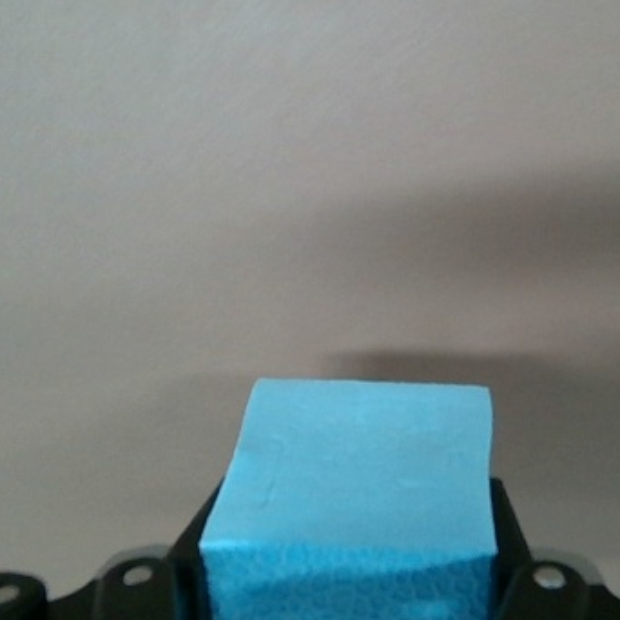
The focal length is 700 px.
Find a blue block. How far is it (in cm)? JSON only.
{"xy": [348, 537], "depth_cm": 13.1}
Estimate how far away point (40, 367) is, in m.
0.24
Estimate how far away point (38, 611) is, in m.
0.11
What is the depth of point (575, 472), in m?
0.23
